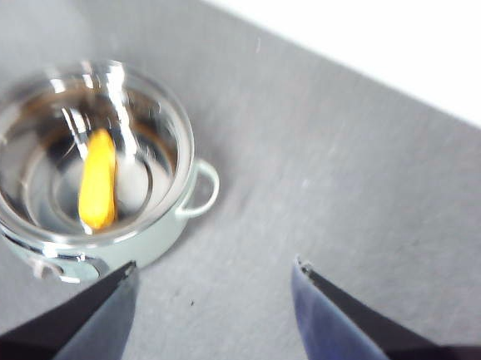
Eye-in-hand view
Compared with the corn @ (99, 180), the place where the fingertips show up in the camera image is lower.
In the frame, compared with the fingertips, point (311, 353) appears lower.
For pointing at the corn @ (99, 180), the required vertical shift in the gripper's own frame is down.
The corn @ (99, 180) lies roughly 0.378 metres from the fingertips.
